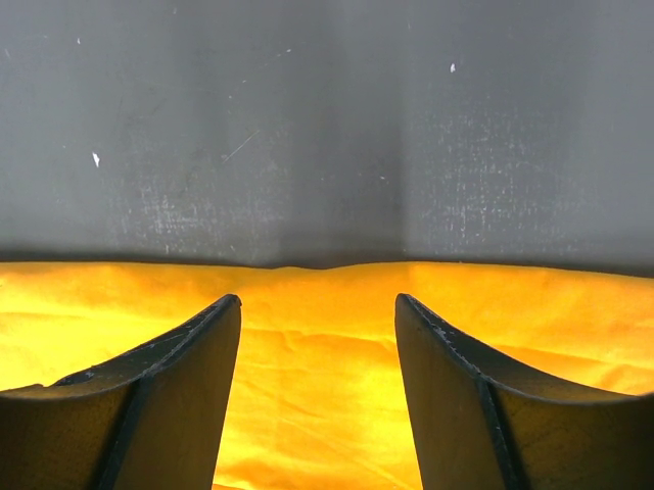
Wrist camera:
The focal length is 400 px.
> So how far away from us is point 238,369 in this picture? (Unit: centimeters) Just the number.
20.8
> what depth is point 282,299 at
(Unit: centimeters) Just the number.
18.5
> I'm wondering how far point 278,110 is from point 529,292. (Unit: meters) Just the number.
0.136
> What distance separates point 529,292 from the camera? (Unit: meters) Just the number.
0.173
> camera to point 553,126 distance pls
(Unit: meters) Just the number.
0.163
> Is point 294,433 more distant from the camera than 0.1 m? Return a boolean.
true
